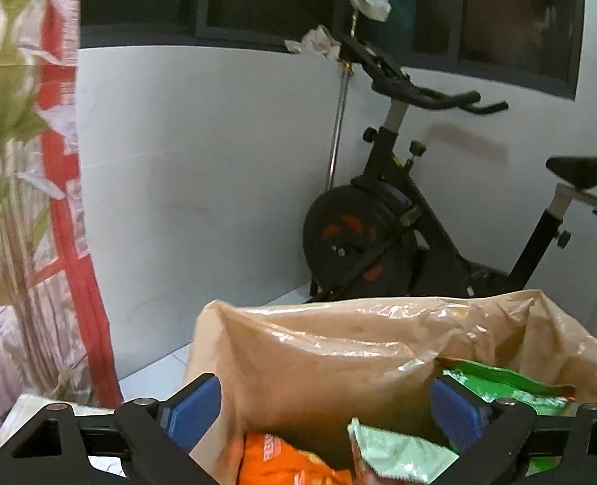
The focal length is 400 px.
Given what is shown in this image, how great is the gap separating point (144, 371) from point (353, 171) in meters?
1.109

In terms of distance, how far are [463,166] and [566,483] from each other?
4.684ft

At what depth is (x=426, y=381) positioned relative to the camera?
0.308m

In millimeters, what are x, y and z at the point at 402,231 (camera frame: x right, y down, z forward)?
(326, -37, 1240)

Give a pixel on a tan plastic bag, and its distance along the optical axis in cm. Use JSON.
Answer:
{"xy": [331, 347], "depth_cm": 30.1}

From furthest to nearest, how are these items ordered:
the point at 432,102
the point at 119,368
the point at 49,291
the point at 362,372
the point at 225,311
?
the point at 119,368
the point at 432,102
the point at 49,291
the point at 362,372
the point at 225,311

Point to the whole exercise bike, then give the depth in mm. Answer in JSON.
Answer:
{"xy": [435, 226], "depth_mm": 1200}

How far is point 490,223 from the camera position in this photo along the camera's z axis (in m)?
1.300

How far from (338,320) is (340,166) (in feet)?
4.637

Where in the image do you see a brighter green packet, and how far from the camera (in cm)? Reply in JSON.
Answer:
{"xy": [508, 379], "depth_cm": 26.9}

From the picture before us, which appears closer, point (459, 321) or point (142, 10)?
point (459, 321)

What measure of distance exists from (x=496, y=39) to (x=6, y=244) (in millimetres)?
1561

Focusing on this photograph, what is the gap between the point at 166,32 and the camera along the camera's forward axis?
1052mm

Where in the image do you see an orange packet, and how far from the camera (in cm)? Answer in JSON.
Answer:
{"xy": [286, 465], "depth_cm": 28.2}

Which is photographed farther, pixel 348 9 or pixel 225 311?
pixel 348 9

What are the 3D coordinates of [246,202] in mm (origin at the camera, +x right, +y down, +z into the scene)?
(-177, -137, 1368)

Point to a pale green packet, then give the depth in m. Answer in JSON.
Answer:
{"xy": [401, 454], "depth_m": 0.251}

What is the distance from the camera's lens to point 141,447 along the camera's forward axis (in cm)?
7.2

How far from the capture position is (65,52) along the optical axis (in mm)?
517

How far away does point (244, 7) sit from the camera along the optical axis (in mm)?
1262

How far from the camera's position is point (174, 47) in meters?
0.991

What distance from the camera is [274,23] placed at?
1.366 meters
